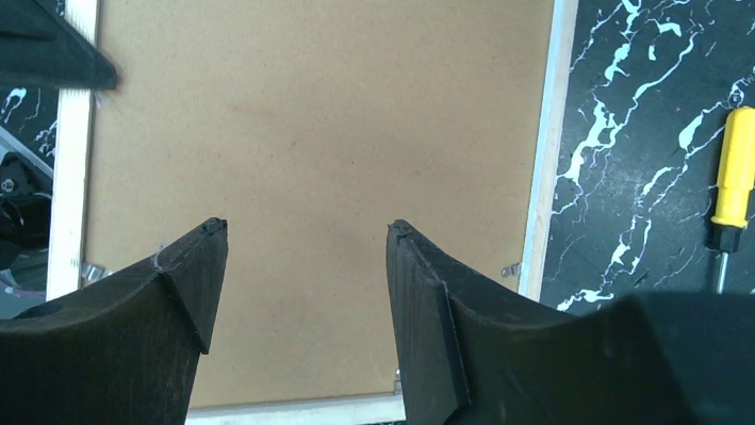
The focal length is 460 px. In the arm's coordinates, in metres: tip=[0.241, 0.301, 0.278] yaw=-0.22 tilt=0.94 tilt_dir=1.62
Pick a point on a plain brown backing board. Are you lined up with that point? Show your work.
Plain brown backing board: pixel (322, 41)
Going straight down, the gripper lands at: (401, 204)
Offset right in the picture ≈ -0.042 m
Offset up in the picture ≈ 0.103 m
Picture right, in the arm's axes = (cos(yaw), sin(yaw)) = (cos(-0.22), sin(-0.22)) = (0.976, -0.218)
Picture up, in the arm's axes = (-sin(yaw), cos(yaw)) = (0.218, 0.976)
Move = offset right · picture right + offset up · picture up = -0.042 · (0.976, -0.218) + 0.103 · (0.218, 0.976) = (-0.019, 0.110) m
New position = tip + move = (0.241, 0.301) + (-0.019, 0.110) = (0.222, 0.411) m
Length of the move = √((-0.019)² + 0.110²) = 0.112 m
Lined up (within 0.02 m)? 0.112 ≥ 0.02, so no
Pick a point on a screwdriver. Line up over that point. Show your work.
Screwdriver: pixel (742, 137)
Going straight down, the gripper lands at: (401, 204)
Offset right in the picture ≈ 0.221 m
Offset up in the picture ≈ 0.044 m
Picture right, in the arm's axes = (cos(yaw), sin(yaw)) = (cos(-0.22), sin(-0.22)) = (0.976, -0.218)
Picture up, in the arm's axes = (-sin(yaw), cos(yaw)) = (0.218, 0.976)
Move = offset right · picture right + offset up · picture up = 0.221 · (0.976, -0.218) + 0.044 · (0.218, 0.976) = (0.225, -0.005) m
New position = tip + move = (0.241, 0.301) + (0.225, -0.005) = (0.466, 0.296) m
Length of the move = √(0.225² + (-0.005)²) = 0.225 m
Lined up to begin with (within 0.02 m)? 0.225 ≥ 0.02, so no
